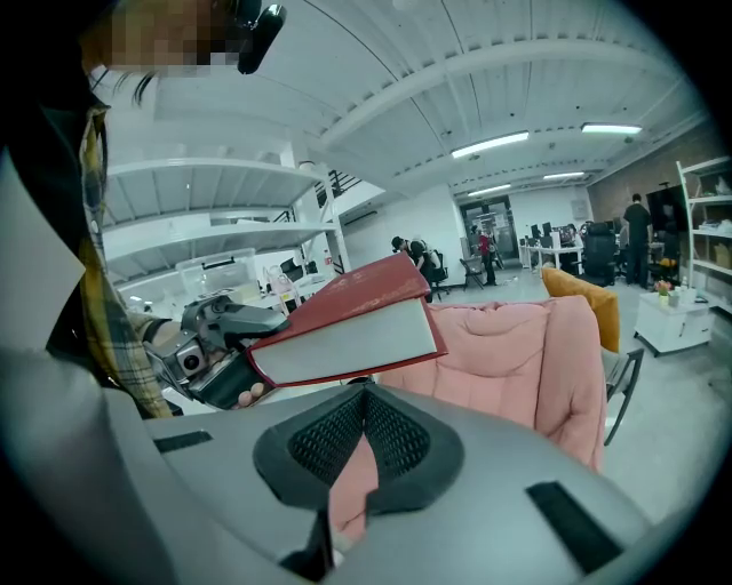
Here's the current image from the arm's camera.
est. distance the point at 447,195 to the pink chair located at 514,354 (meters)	4.7
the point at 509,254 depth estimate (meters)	4.3
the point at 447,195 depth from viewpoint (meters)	3.8
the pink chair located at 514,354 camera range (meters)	0.4
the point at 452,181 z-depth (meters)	3.8
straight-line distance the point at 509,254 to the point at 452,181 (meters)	2.8
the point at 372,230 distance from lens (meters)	5.1
